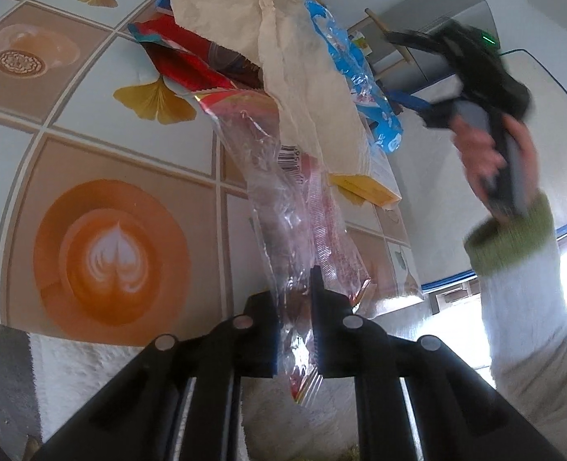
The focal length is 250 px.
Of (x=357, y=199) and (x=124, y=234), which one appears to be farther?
(x=357, y=199)

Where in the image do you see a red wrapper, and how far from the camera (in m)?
[182, 62], 0.128 m

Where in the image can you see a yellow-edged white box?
[363,189]

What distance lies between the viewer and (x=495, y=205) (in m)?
0.154

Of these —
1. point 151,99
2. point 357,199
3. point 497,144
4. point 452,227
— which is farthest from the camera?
point 452,227

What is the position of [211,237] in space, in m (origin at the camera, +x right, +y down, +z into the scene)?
(-0.036, 0.004, 0.123)

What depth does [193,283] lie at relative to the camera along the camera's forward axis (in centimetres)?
10.8

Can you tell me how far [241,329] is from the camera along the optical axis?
7.7cm

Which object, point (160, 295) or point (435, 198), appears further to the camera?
point (435, 198)

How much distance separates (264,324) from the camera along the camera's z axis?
81 millimetres

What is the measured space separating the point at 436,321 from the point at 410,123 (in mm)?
1672

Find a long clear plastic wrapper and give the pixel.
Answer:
(289,198)

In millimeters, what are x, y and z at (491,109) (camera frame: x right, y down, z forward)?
(181, -102, 143)

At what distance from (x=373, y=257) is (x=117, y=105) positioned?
0.808 feet

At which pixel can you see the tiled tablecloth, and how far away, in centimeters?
(92, 144), 8.8 centimeters

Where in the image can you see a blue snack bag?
[359,87]

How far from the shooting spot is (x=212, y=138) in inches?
5.66

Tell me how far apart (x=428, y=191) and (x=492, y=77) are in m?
1.543

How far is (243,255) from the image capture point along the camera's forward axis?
133 millimetres

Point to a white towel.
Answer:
(92, 366)

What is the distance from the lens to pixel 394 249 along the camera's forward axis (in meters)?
0.289

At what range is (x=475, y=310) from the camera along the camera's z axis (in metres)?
1.730
